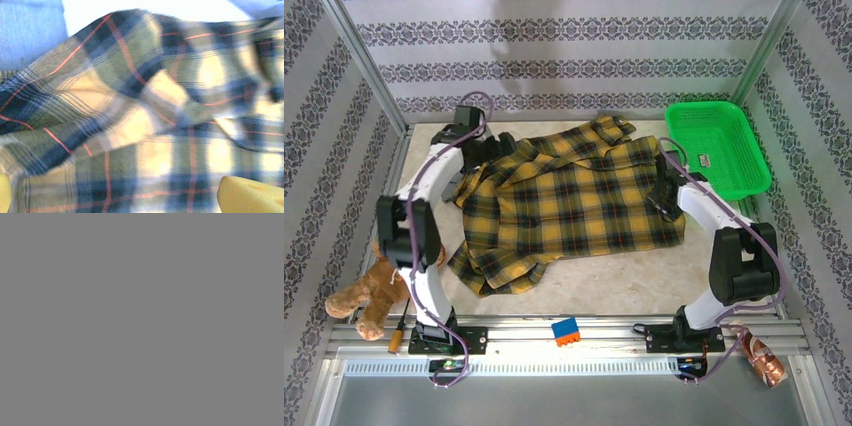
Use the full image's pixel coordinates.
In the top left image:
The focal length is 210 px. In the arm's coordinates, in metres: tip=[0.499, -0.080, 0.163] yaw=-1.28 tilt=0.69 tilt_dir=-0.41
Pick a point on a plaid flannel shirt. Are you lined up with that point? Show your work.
Plaid flannel shirt: pixel (122, 140)
Spot straight below the gripper: (59, 152)
Offset right in the image ≈ 0.065 m
Offset up in the image ≈ 0.009 m
Image right, in the arm's axes = (cos(yaw), sin(yaw)) = (cos(-1.28), sin(-1.28)) = (0.287, -0.958)
Image up, in the arm's axes = (-sin(yaw), cos(yaw)) = (0.958, 0.287)
Move = offset right × image right + offset up × image up = 0.065 × (0.287, -0.958) + 0.009 × (0.958, 0.287) = (0.027, -0.060) m
New position = tip + move = (0.499, -0.080) + (0.027, -0.060) = (0.526, -0.140) m
Distance to move = √(0.027² + (-0.060)²) = 0.066 m
Lined up (within 0.02 m)? 0.066 ≥ 0.02, so no
